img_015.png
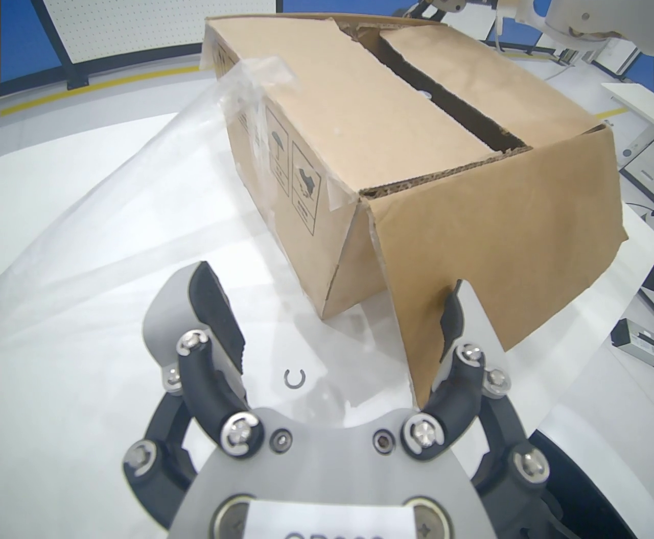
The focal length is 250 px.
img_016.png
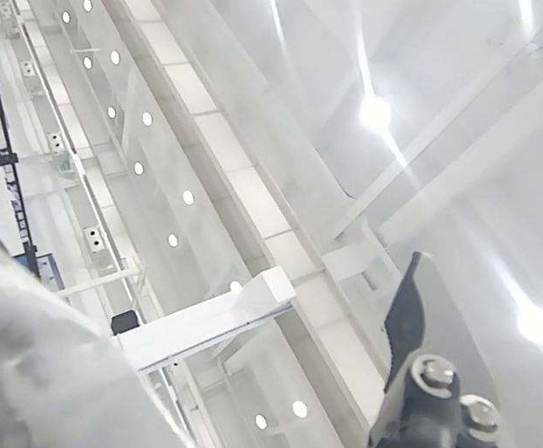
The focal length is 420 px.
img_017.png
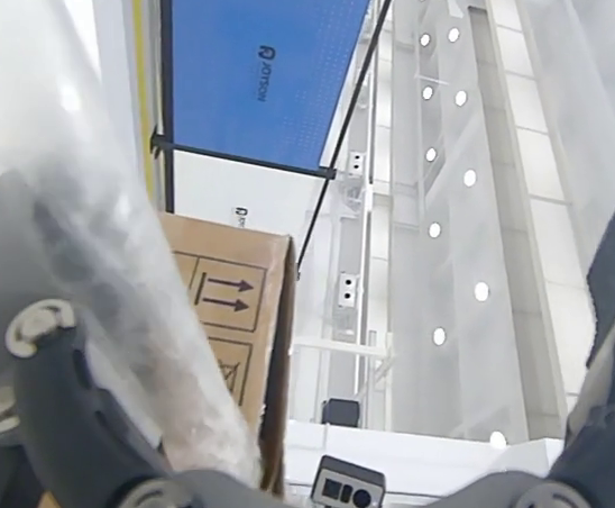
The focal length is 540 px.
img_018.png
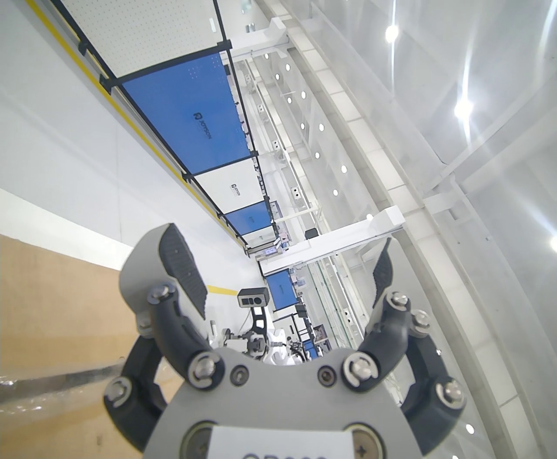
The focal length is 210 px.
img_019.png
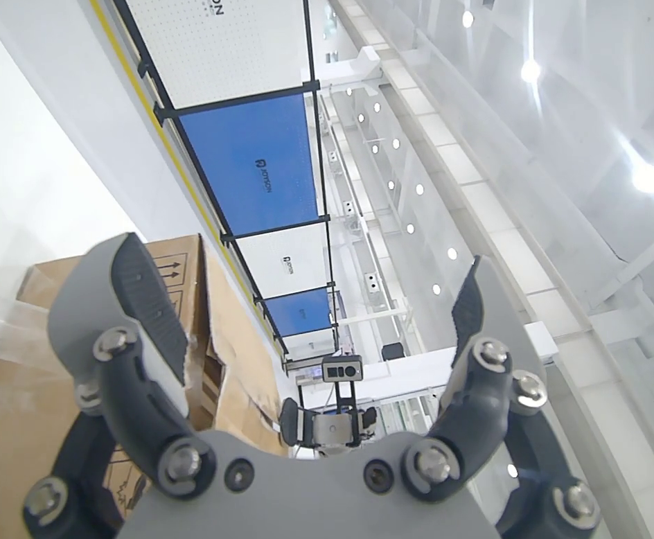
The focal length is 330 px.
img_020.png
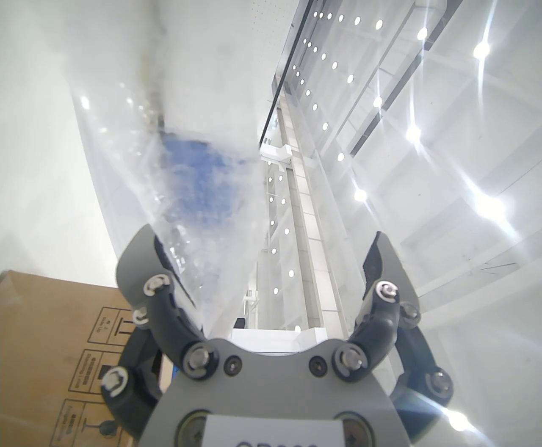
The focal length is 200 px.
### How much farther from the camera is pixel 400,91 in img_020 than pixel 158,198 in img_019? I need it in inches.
120.5 inches.

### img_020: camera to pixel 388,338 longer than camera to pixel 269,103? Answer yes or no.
No.

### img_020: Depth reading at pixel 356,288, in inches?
201.0 inches.

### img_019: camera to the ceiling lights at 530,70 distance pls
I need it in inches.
185.3 inches.

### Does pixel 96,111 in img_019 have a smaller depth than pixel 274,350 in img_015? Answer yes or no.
No.

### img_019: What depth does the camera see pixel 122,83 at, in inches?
67.2 inches.

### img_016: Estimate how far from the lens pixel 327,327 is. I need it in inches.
206.9 inches.

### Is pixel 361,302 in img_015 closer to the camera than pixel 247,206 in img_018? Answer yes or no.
Yes.

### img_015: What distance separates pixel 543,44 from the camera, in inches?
121.0 inches.

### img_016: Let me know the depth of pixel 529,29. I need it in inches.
156.6 inches.

